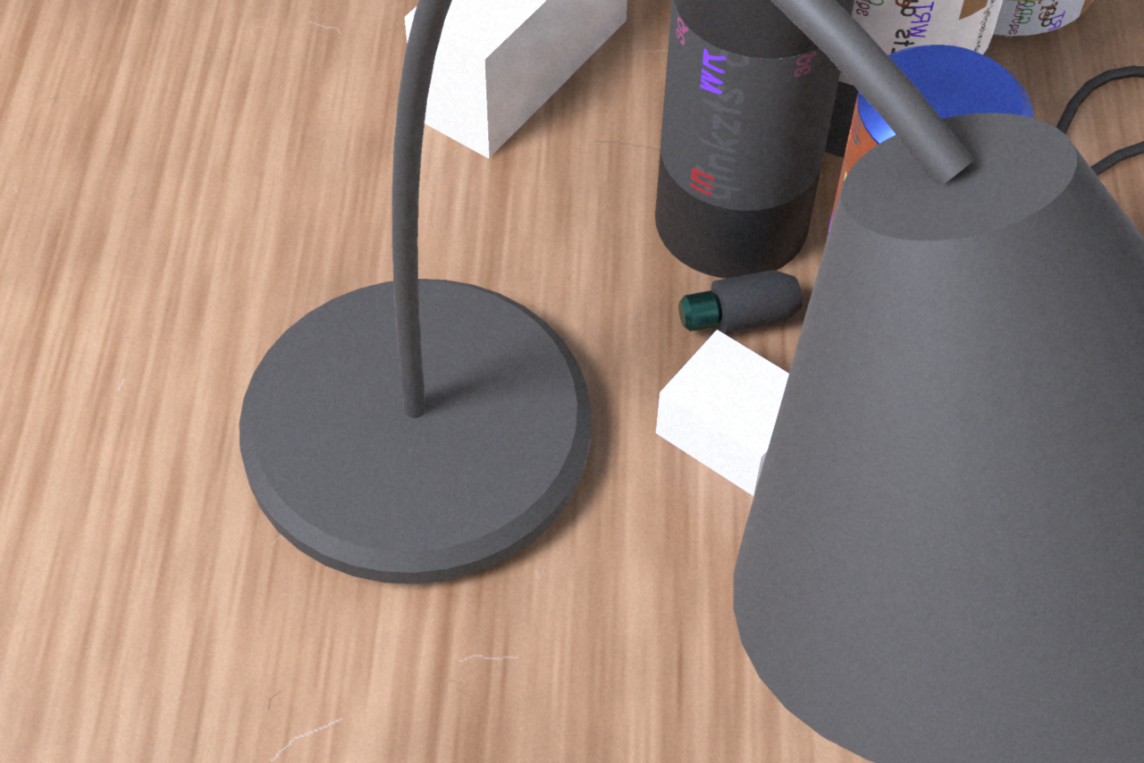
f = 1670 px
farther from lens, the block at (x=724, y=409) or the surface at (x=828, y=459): block at (x=724, y=409)
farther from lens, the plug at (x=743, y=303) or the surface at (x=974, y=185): plug at (x=743, y=303)
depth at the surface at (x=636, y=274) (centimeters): 63.3
